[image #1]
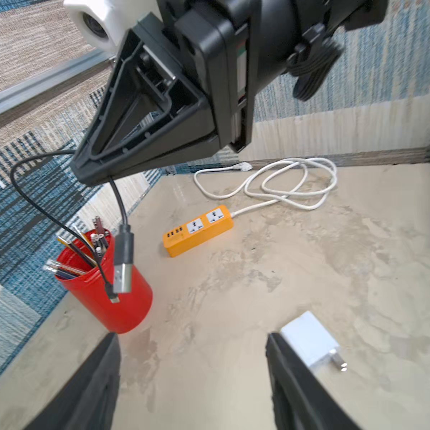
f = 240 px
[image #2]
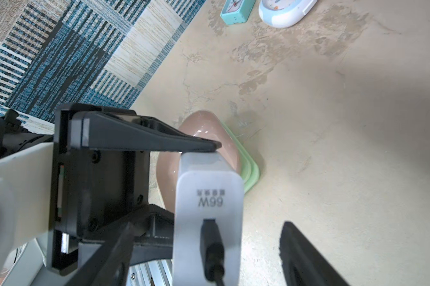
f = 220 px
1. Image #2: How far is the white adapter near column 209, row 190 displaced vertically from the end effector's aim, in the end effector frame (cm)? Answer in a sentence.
In the gripper frame, the vertical correction needed to align with the white adapter near column 209, row 190 is 2.3 centimetres up.
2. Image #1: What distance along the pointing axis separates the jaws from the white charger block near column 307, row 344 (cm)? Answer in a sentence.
Depth-wise, along the approach, the white charger block near column 307, row 344 lies in front of the fingers by 13.3 centimetres.
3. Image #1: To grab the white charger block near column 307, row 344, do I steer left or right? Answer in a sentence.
To reach the white charger block near column 307, row 344, the hand has to go right.
